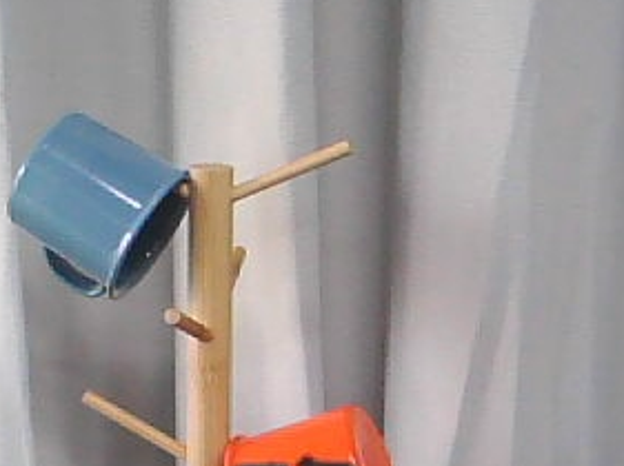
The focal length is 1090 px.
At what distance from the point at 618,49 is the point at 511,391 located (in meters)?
0.20

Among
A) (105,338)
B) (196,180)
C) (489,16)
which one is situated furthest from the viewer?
(105,338)

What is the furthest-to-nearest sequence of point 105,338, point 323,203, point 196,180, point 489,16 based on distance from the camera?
point 105,338 → point 323,203 → point 489,16 → point 196,180

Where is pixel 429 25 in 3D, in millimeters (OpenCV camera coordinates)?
(66, -116, 618)

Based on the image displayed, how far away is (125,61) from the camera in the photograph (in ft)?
2.24

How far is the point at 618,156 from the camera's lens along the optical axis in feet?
2.05

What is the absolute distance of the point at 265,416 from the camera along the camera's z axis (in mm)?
675

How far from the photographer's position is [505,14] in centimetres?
60.0

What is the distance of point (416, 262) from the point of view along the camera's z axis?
0.65m

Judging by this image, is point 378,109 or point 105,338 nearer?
point 378,109

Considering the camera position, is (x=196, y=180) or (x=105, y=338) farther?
(x=105, y=338)

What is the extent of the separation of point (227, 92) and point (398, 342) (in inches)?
7.21

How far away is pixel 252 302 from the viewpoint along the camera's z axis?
658 mm

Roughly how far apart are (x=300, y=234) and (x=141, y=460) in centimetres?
20.6

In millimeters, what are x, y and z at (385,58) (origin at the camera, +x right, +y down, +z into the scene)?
(43, -102, 646)

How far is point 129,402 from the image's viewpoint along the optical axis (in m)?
0.72

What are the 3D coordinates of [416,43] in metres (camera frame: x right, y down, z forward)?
(0.059, -0.107, 0.625)

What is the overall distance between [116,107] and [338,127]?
14.2 centimetres

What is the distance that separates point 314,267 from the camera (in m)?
0.65

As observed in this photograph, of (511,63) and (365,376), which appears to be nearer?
(511,63)

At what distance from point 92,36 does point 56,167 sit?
16.6 centimetres

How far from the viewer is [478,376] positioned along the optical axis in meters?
0.65

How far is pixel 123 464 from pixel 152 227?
0.801 ft
